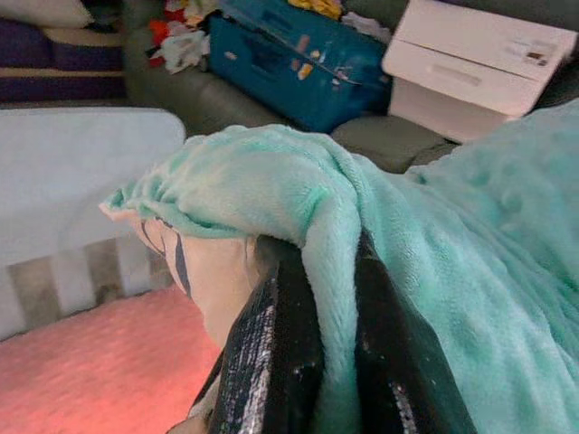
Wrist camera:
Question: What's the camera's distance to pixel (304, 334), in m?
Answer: around 0.060 m

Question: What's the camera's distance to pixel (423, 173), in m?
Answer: around 0.205 m

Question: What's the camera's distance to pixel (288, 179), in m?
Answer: around 0.088 m

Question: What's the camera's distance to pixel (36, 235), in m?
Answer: around 0.510 m

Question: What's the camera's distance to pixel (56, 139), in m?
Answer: around 0.485 m

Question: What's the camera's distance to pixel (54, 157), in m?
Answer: around 0.490 m

